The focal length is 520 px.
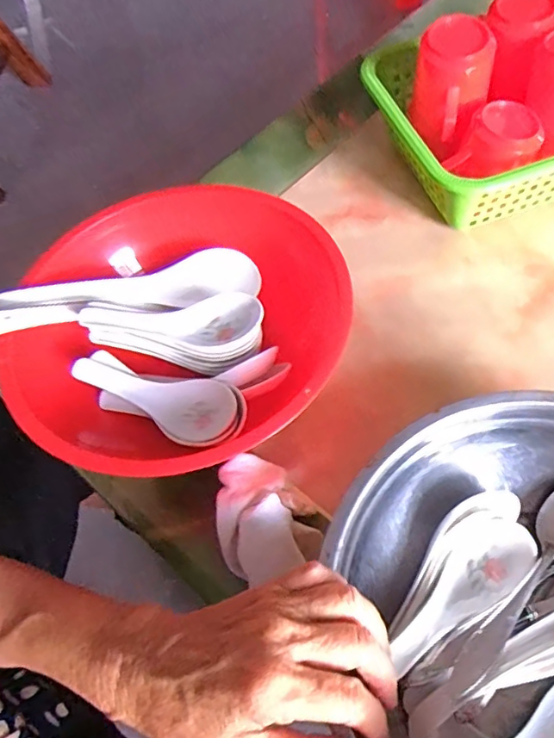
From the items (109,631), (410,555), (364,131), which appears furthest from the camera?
(364,131)

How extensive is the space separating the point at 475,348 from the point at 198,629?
0.987 feet

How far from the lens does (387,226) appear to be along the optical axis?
0.510 metres

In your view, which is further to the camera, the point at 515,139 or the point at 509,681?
the point at 515,139

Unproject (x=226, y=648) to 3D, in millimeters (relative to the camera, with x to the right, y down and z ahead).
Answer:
(-21, 129, 240)

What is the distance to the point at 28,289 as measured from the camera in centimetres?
42.0

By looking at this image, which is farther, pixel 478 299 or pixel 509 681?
pixel 478 299

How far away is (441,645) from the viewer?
0.295m

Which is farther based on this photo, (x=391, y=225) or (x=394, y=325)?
(x=391, y=225)

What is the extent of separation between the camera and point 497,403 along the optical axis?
1.058 feet

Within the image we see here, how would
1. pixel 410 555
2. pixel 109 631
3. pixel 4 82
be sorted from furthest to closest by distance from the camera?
pixel 4 82 > pixel 410 555 > pixel 109 631

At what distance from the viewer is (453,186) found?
1.394 ft

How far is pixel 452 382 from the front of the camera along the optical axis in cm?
41.1

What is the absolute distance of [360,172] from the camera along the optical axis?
0.546m

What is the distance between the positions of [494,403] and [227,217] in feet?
0.900

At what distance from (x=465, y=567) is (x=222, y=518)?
16.2 centimetres

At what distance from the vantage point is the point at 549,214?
480 mm

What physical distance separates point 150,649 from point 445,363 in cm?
29.5

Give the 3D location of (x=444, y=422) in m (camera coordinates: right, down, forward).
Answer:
(0.110, 0.035, 0.326)

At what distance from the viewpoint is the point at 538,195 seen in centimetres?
46.3

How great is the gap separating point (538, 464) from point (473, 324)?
0.453 ft

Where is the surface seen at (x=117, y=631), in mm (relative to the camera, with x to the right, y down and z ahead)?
(-77, 132, 269)

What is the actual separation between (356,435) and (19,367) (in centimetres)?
26.2
